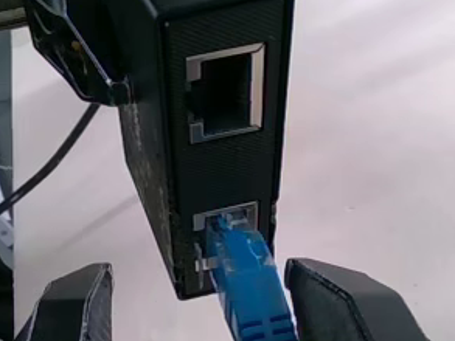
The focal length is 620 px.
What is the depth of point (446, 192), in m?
0.24
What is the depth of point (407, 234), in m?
0.23
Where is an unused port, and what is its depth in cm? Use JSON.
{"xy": [224, 98], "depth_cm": 9.5}
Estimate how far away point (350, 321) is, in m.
0.07
